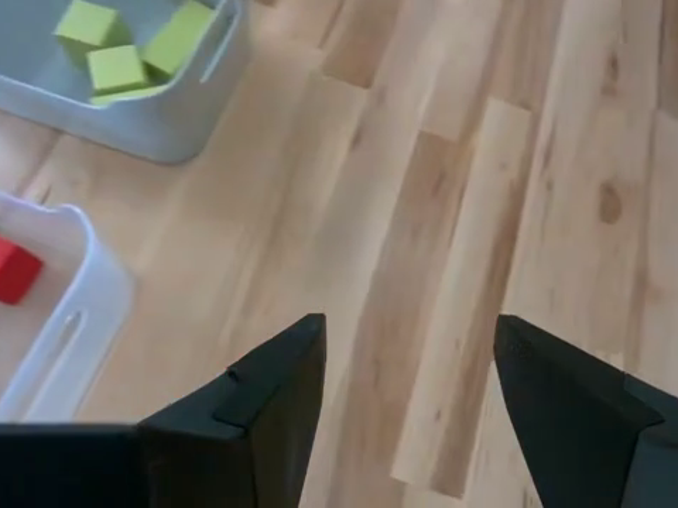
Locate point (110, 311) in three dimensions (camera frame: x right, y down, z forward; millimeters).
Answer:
(-128, 33, 269)

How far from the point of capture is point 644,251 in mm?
315

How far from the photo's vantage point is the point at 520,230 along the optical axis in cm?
31.5

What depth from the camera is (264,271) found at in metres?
0.295

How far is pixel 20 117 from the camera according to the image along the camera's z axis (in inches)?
12.54

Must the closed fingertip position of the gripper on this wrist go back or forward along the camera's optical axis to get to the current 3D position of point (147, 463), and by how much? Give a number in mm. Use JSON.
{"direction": "back", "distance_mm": 72}

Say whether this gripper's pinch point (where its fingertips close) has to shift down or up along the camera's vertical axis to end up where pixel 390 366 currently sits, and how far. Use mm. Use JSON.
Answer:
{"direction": "down", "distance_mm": 49}

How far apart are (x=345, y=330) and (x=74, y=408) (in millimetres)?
156

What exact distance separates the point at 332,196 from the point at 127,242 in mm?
132

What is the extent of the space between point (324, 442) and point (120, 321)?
0.457ft

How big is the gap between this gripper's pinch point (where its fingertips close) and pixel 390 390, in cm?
18.0

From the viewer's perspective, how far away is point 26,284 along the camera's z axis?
0.911 ft

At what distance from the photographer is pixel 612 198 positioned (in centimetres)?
32.7

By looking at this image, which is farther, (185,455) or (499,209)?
(499,209)

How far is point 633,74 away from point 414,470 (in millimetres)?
363

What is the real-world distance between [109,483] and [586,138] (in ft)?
1.274

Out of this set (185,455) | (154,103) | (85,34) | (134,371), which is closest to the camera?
(185,455)

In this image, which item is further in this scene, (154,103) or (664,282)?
(664,282)

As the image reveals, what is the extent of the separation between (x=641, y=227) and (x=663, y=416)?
0.321 m

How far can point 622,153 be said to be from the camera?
34.1 cm

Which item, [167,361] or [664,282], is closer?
[167,361]

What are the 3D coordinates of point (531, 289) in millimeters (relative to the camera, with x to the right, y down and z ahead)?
(131, 25, 301)

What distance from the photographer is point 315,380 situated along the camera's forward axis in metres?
0.090

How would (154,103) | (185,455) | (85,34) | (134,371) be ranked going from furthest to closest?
(85,34) → (134,371) → (154,103) → (185,455)

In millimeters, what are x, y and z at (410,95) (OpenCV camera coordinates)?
(55, -121, 345)

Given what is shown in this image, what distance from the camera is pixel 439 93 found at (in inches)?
13.69

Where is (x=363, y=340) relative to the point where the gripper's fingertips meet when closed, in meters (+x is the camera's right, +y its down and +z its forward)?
(-0.004, 0.034, 0.176)
